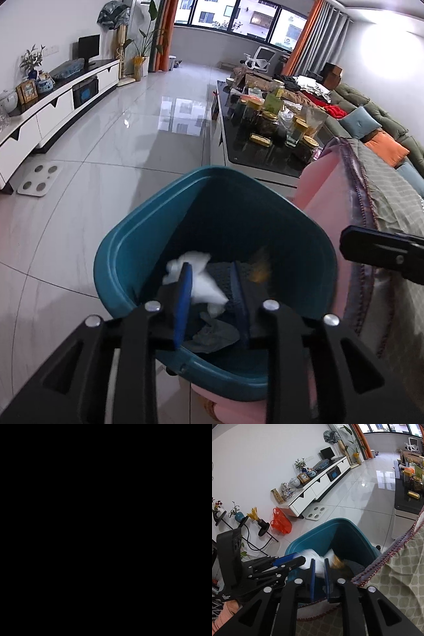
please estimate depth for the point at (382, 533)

Roughly 32.5 inches.

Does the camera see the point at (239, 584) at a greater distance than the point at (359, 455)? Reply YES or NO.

NO

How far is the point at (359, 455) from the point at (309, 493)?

About 80.4 inches.

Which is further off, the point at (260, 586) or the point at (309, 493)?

That's the point at (309, 493).

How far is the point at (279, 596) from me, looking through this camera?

About 2.4 inches from the camera.

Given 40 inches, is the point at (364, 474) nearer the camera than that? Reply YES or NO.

NO

